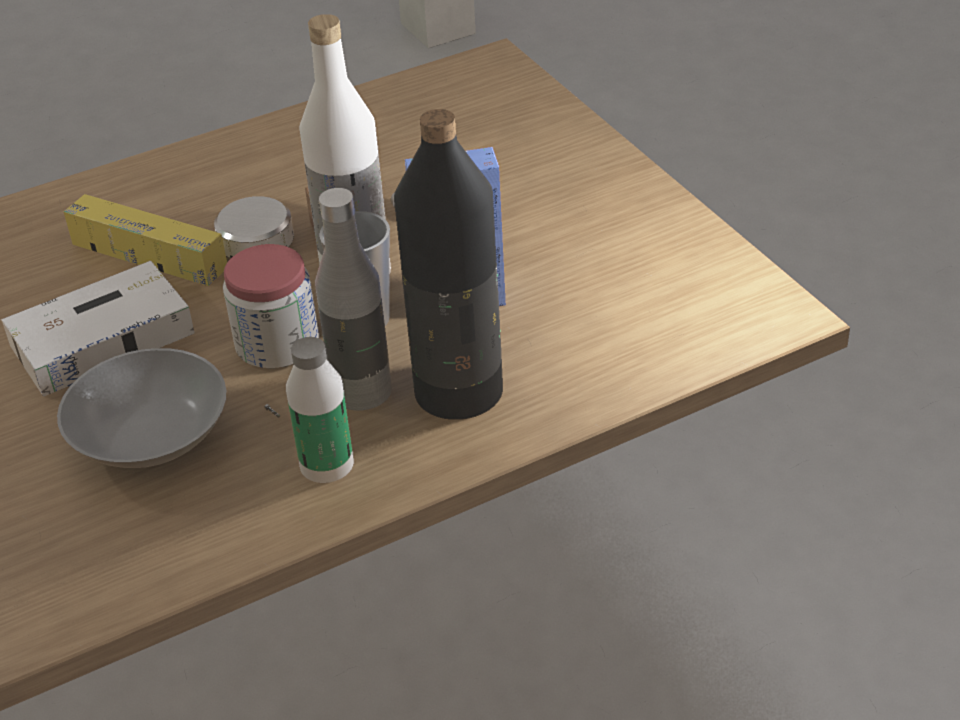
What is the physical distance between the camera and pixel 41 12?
3920mm

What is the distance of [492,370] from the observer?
56.69 inches

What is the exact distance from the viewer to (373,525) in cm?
135.8

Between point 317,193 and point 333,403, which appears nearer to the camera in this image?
point 333,403

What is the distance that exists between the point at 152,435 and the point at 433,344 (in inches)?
11.48

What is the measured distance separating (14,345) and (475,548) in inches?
41.70

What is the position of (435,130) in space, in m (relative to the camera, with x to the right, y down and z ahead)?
(-0.038, -0.194, 1.279)

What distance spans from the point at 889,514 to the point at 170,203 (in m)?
1.309

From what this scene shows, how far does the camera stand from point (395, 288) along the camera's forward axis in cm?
161.9

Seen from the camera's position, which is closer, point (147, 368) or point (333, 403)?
point (333, 403)

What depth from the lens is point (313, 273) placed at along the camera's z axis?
64.80 inches

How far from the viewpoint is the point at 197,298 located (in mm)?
1623

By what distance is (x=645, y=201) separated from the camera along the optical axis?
5.634 feet

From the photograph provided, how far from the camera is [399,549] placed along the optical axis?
2447 millimetres

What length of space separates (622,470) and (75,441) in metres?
1.301

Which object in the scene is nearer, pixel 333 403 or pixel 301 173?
pixel 333 403

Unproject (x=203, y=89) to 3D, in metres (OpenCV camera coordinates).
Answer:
(-0.655, -0.641, 3.583)

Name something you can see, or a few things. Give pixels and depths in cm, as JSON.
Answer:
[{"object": "jar", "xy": [268, 304], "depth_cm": 147.2}, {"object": "bottle", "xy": [351, 307], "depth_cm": 139.1}]
